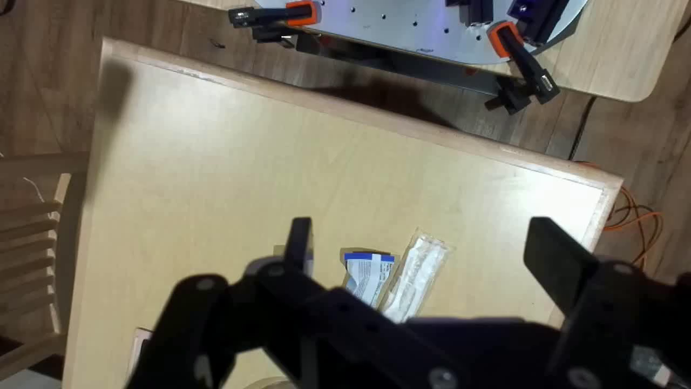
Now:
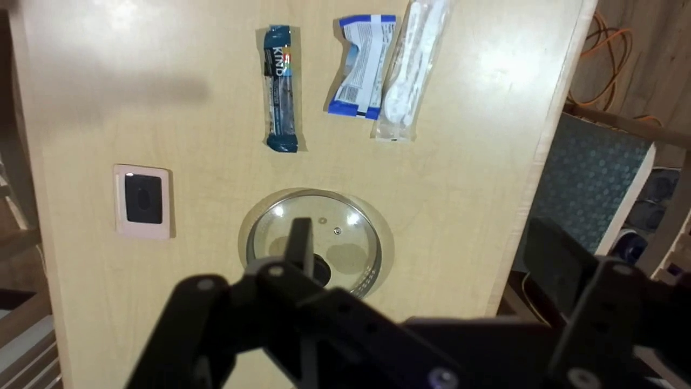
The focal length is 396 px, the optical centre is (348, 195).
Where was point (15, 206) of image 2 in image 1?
[55, 311]
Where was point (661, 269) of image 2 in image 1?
out of view
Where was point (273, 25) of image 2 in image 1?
hidden
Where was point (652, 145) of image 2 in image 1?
hidden
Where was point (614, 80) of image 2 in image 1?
[643, 256]
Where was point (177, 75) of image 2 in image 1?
[203, 268]
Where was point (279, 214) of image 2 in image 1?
out of view
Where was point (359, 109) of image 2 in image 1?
hidden
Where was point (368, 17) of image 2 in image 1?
[369, 255]
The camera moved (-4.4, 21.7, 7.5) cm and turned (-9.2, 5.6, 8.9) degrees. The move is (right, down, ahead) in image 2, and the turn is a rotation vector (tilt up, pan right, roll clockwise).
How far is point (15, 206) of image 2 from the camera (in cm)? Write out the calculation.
Match in image 1: (55, 311)
Lens distortion: small
Without the rotation = (55, 311) rotated by (9.2, -5.6, -8.9) degrees = (23, 299)
Disparity in y = 299 − 206 = 93 px
Pixels from centre = 299 − 195 = 104 px
Depth = (focal length × move down − pixels from centre × move ahead) / disparity = (396 × 21.7 − 104 × 7.5) / 93 = (8593.2 − 780) / 93 = 7813.2 / 93 = 84.0 cm
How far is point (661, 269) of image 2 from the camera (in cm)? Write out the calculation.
Match in image 1: out of view, so can't triangulate
Estimated depth ≈ 90.6 cm
